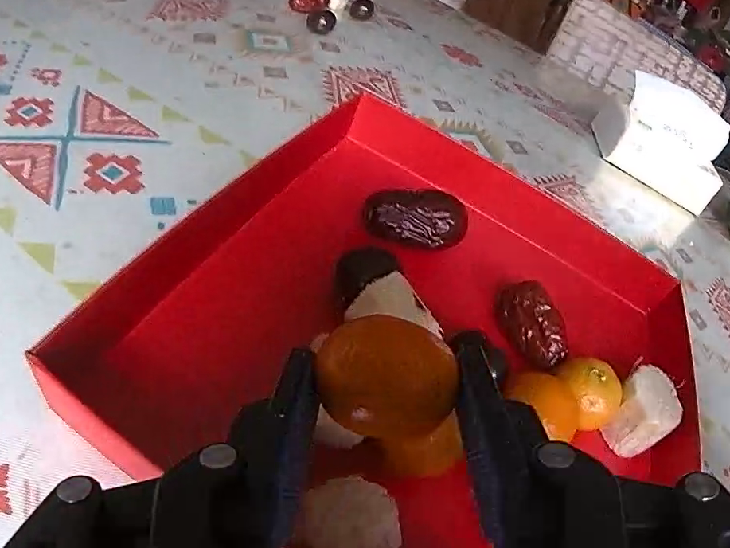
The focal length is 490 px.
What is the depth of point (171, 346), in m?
0.161
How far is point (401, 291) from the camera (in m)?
0.178
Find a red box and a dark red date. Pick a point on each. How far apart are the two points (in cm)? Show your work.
Red box: pixel (189, 335), depth ≈ 16.7 cm
Dark red date: pixel (431, 220), depth ≈ 23.3 cm
Difference in the image plane ≈ 10.4 cm
Depth difference = 23.3 - 16.7 = 6.6 cm
Total distance = sqrt(difference in the image plane^2 + depth difference^2) = sqrt(10.4^2 + 6.6^2) = 12.3 cm
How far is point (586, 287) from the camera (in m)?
0.284
